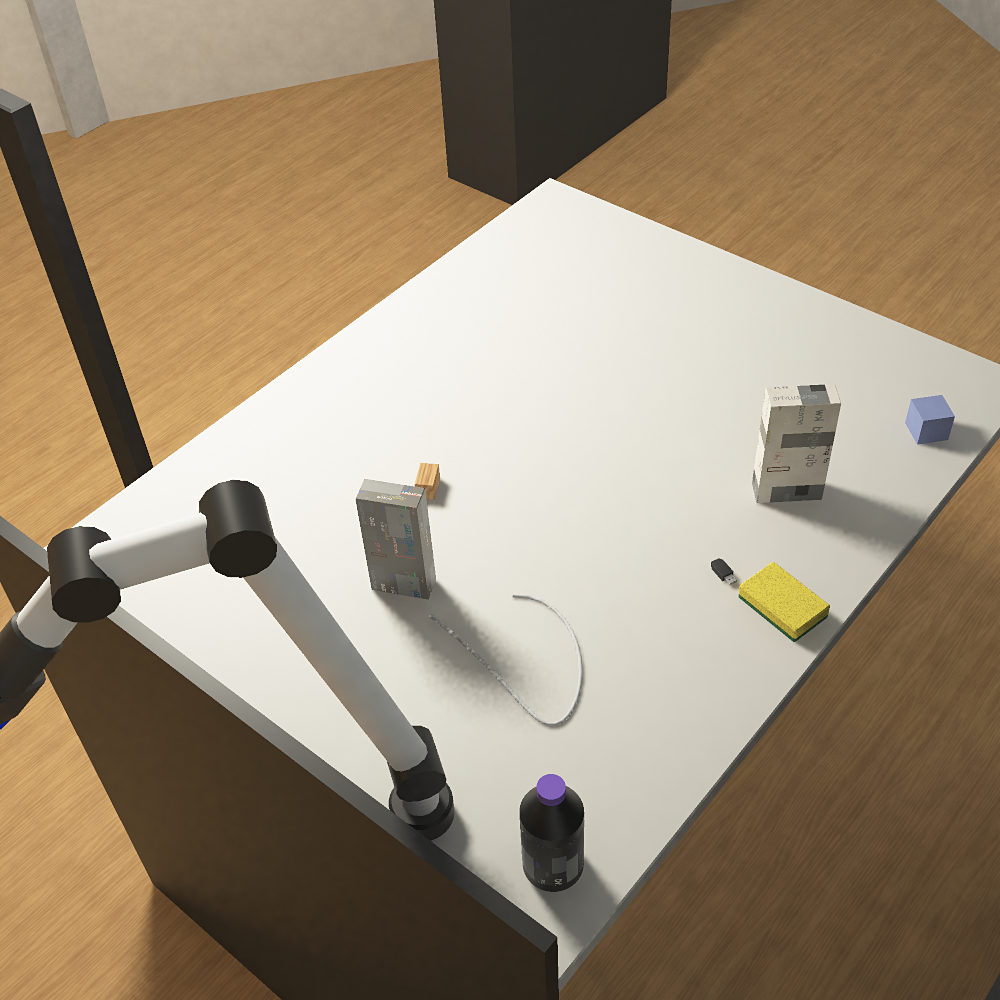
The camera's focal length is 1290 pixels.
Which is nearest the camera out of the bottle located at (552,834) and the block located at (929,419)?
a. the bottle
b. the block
a
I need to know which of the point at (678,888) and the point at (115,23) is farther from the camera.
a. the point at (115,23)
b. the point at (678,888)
a
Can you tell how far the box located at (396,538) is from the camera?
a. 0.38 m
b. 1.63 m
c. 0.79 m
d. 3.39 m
b
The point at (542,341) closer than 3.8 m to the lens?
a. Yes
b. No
a
